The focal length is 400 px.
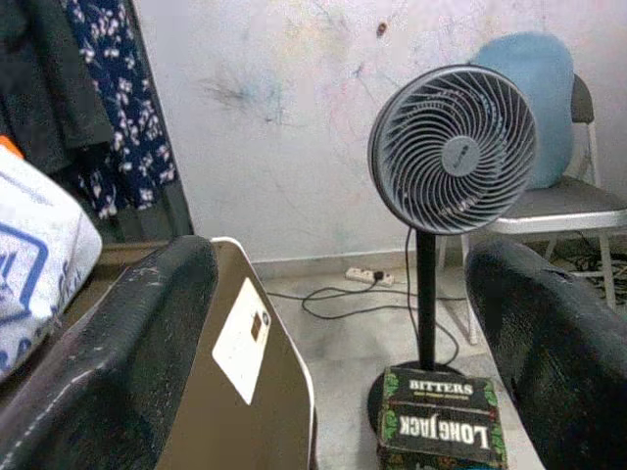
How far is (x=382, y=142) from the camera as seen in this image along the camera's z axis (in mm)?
587

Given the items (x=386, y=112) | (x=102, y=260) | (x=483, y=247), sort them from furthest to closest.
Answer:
1. (x=386, y=112)
2. (x=102, y=260)
3. (x=483, y=247)

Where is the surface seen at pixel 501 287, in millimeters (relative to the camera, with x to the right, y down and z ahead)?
(40, 12, 85)

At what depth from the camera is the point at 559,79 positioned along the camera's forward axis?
1.11 m

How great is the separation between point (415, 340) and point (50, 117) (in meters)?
1.02

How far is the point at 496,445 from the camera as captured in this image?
722 millimetres

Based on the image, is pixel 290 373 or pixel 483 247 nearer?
pixel 483 247

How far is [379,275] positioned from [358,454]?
64.7 cm

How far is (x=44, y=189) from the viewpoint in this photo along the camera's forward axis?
11.97 inches

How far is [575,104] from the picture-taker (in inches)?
44.50

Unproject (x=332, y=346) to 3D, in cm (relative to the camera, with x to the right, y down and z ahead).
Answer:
(4.6, 32.5, 114.8)

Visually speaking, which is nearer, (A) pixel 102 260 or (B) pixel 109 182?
(A) pixel 102 260

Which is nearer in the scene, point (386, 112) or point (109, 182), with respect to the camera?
point (386, 112)

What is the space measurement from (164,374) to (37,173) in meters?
0.33

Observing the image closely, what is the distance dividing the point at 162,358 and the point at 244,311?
0.26 m

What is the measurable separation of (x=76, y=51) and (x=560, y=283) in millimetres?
868

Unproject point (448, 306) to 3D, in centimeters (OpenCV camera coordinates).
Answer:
(41.4, 23.1, 124.9)

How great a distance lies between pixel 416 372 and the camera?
859 mm

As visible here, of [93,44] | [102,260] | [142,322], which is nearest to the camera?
[142,322]

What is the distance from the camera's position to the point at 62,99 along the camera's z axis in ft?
2.34

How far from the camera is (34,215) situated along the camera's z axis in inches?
10.73

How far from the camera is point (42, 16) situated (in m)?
0.68
